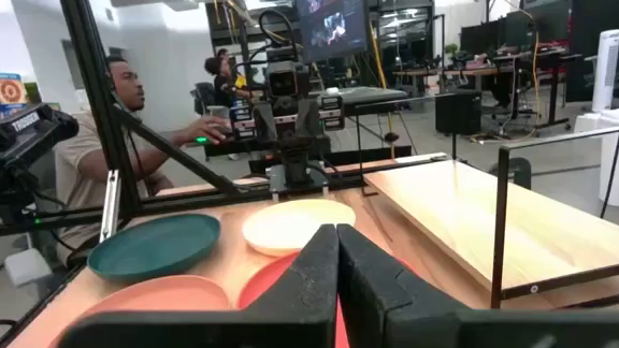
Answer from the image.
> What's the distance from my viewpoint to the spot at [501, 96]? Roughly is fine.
414 cm.
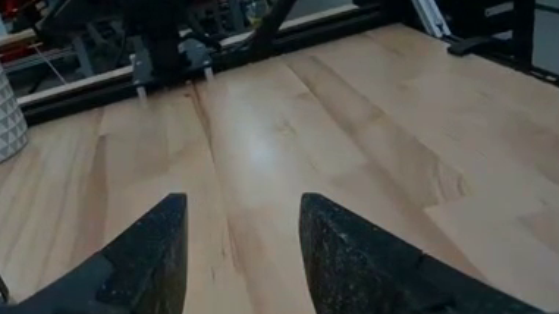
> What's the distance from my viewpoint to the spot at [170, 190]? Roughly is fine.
44 cm.
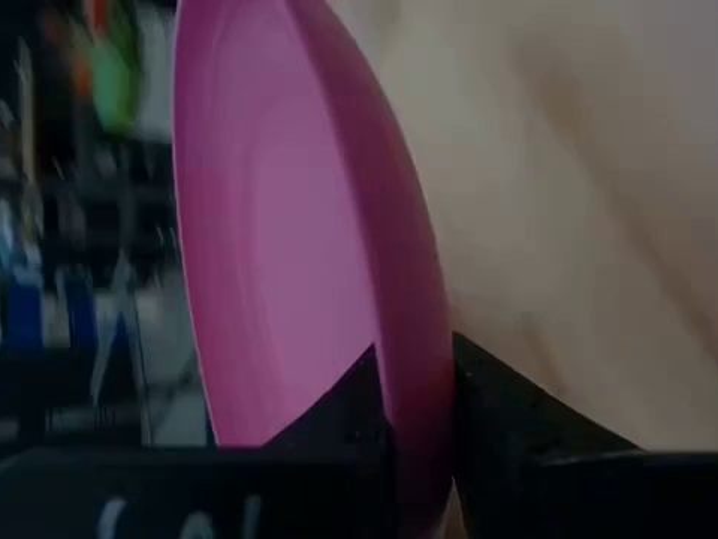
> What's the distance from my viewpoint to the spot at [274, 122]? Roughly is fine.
16 cm.
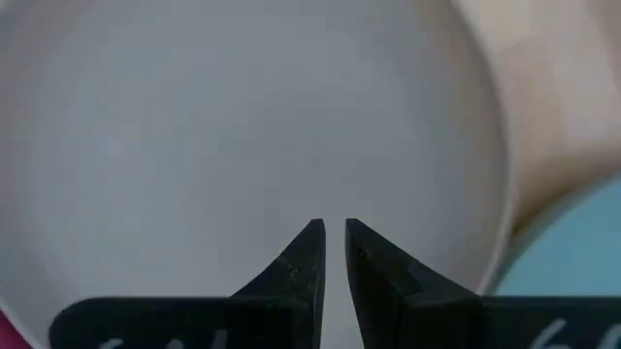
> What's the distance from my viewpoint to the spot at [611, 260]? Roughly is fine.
15 cm.
